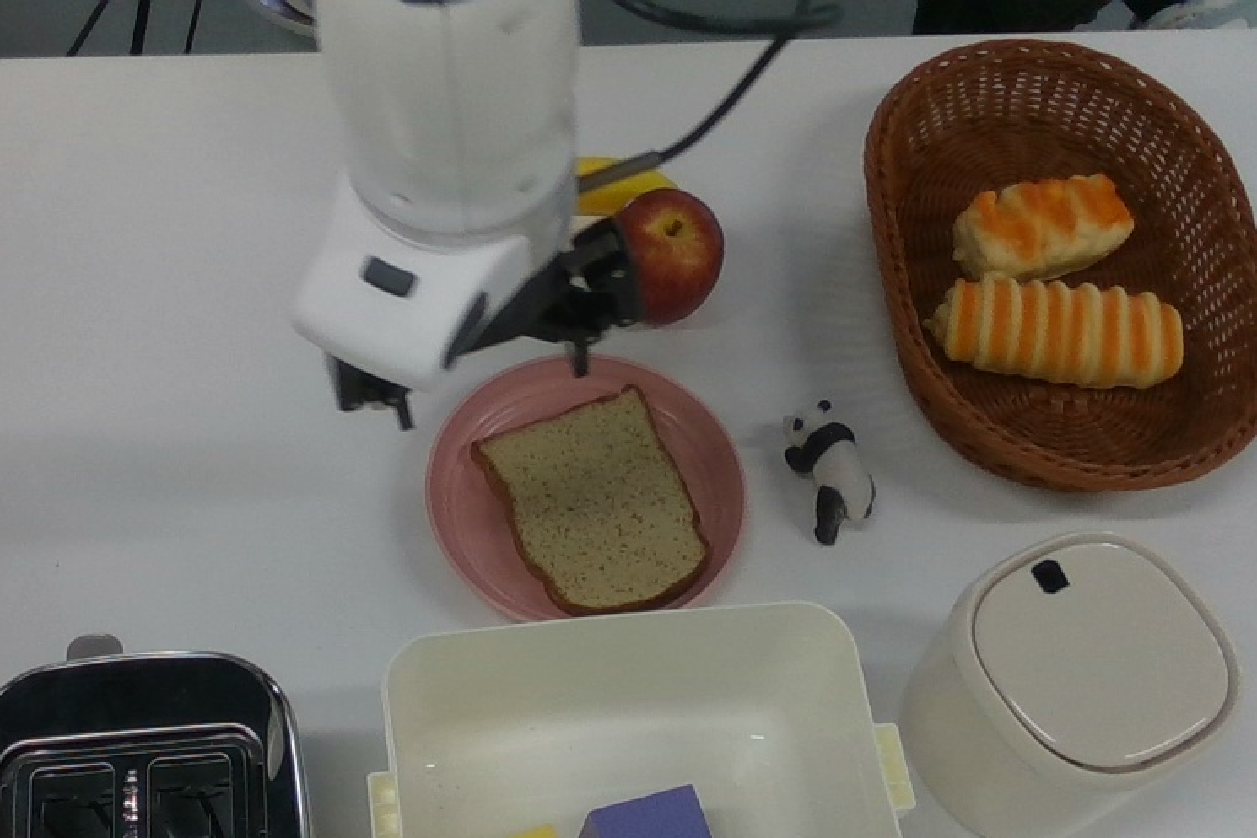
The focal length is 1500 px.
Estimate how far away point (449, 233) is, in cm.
55.5
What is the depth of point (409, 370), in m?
0.568
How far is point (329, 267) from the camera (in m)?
0.571
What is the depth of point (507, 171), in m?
0.531
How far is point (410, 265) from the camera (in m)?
0.564
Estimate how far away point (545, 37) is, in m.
0.476
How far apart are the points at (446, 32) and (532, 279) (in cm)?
17.0
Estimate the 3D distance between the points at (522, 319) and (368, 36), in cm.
19.2
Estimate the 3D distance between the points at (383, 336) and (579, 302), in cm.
18.9
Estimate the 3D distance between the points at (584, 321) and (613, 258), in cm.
4.8
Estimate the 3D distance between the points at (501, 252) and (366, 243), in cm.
5.2
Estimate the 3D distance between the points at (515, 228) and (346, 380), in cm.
15.9
